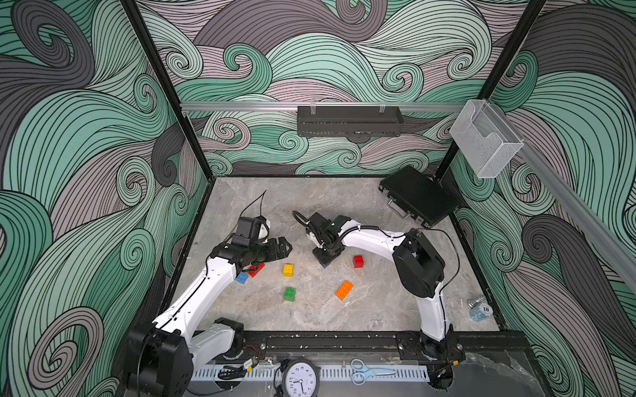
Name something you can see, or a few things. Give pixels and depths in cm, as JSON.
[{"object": "green square lego brick", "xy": [289, 293], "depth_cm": 82.2}, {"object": "yellow square lego brick", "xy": [288, 269], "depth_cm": 88.0}]
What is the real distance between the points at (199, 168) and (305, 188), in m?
0.533
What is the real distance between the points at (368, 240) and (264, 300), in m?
0.476
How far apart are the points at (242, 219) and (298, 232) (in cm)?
40.8
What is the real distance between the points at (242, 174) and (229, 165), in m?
0.083
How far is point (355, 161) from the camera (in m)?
1.229
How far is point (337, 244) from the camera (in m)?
0.677
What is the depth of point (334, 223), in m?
0.693
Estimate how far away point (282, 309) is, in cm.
82.6
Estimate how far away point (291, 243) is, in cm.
99.2
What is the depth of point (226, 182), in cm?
122.0
